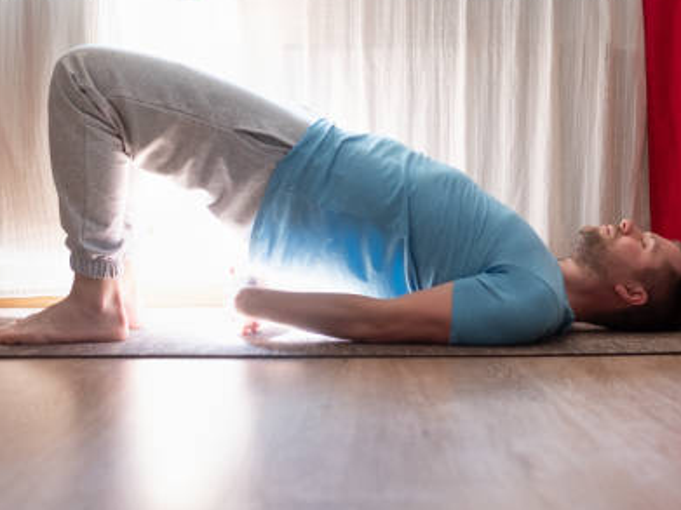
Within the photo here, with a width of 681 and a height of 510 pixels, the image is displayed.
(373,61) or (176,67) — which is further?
(373,61)

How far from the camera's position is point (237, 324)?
1964mm

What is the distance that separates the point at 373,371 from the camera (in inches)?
55.2

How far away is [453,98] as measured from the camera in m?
2.51

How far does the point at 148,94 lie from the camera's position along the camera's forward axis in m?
1.58

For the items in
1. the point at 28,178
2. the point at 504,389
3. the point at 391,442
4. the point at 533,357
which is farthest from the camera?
the point at 28,178

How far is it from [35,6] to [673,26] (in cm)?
195

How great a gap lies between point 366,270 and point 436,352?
0.25m

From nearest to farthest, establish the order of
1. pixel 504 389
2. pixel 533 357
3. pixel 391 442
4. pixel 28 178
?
pixel 391 442 < pixel 504 389 < pixel 533 357 < pixel 28 178

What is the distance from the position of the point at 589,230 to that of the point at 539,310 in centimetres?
31

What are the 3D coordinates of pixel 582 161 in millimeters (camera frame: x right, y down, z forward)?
(765, -297, 2539)

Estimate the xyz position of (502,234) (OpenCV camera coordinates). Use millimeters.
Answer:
(326, -42, 1620)

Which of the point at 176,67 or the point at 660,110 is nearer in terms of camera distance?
the point at 176,67

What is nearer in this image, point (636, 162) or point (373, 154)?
point (373, 154)

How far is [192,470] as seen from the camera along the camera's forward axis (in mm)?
855

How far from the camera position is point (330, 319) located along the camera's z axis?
157 cm

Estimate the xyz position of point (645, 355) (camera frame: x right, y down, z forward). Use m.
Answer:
(0.59, 0.19, 1.55)

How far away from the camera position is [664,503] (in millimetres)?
750

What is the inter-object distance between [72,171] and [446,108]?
4.19 ft

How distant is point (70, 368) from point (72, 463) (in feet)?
1.98

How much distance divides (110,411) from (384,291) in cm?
75

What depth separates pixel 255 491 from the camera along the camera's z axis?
786 mm

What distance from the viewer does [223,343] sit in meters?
1.71
